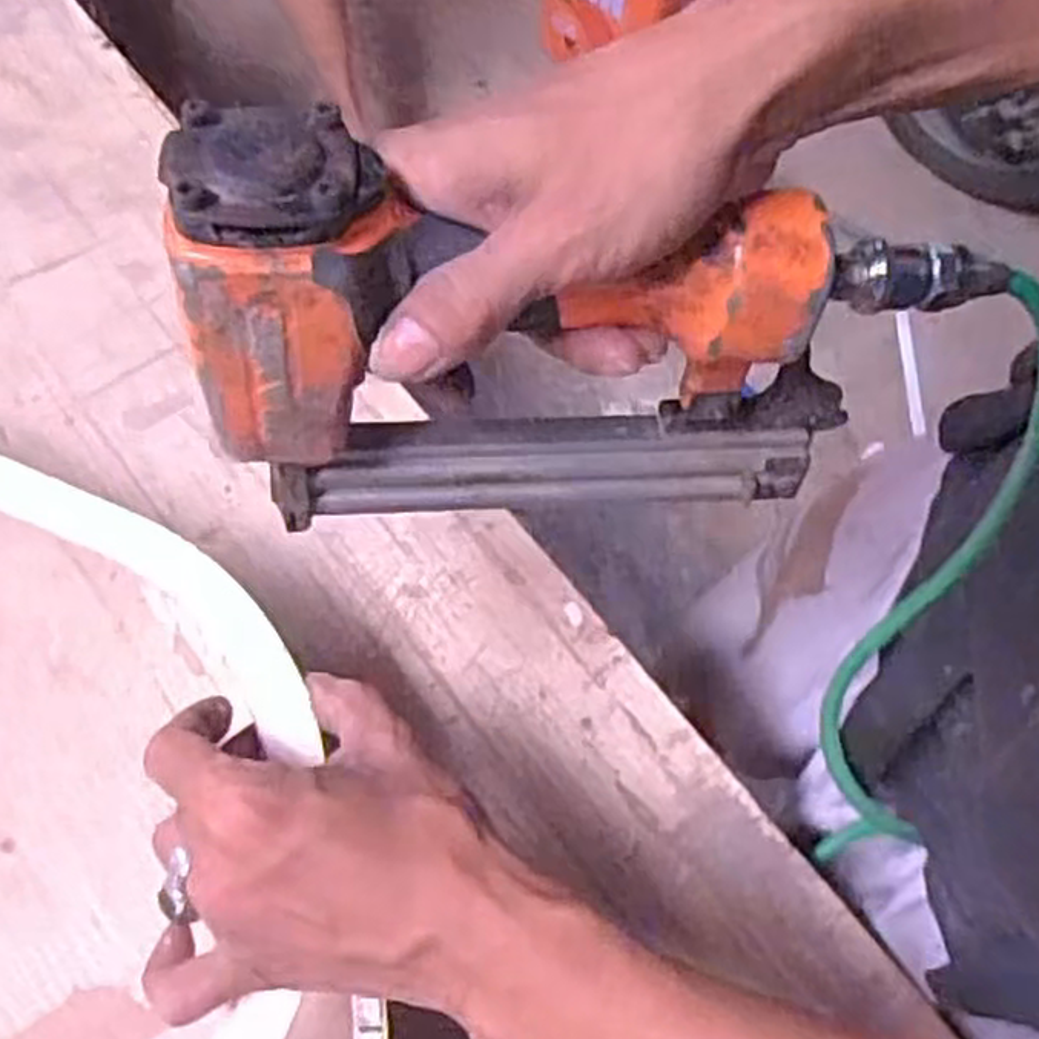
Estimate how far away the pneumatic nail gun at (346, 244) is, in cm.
36.8
